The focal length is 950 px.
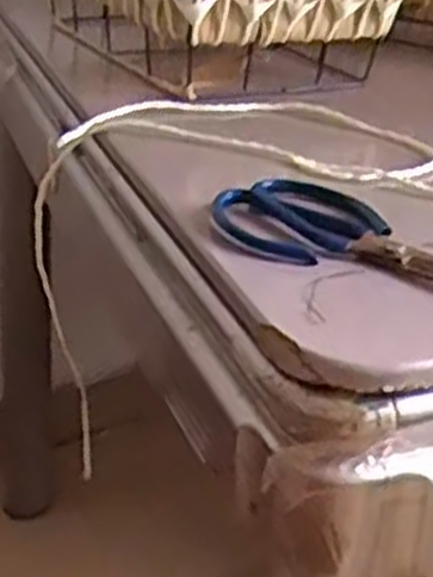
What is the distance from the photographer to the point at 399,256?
49.4 cm

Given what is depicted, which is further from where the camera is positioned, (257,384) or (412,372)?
(257,384)

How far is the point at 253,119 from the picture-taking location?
75.0 cm

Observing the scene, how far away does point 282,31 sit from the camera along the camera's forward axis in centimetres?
74.6

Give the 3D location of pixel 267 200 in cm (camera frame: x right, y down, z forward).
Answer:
(3.1, -5.3, 56.6)

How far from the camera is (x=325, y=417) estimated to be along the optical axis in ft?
1.40

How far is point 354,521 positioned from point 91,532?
1106mm

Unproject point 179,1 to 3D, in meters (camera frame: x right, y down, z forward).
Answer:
(-0.028, -0.215, 0.698)

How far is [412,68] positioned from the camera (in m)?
1.00

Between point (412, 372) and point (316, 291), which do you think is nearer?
point (412, 372)

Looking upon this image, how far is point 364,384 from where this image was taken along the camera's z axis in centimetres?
41.5

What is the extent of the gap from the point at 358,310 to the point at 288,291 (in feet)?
0.12

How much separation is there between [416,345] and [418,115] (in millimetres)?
624

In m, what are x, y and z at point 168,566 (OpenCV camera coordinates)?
(-0.069, 0.404, 1.459)

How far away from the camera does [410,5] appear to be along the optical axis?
0.96 meters

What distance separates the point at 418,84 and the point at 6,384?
0.83 meters

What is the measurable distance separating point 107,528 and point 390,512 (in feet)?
3.60

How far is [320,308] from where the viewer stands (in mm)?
453

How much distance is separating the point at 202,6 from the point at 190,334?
0.28 metres

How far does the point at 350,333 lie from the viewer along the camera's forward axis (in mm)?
436
